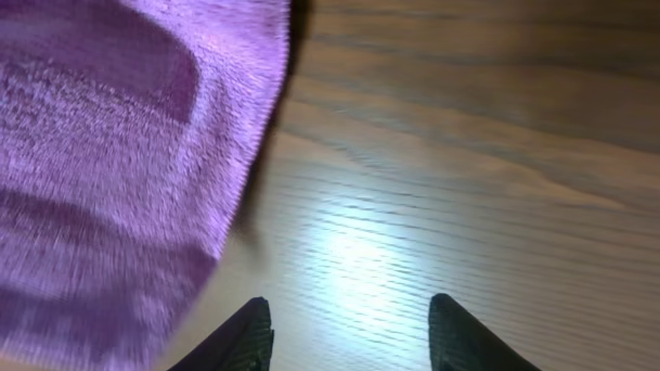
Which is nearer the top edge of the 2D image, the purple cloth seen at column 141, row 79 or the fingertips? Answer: the purple cloth seen at column 141, row 79
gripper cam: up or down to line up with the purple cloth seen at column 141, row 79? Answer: up
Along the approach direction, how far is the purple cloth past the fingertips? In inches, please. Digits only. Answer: 5.4
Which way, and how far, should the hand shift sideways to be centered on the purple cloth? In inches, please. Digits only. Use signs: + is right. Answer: -4.6
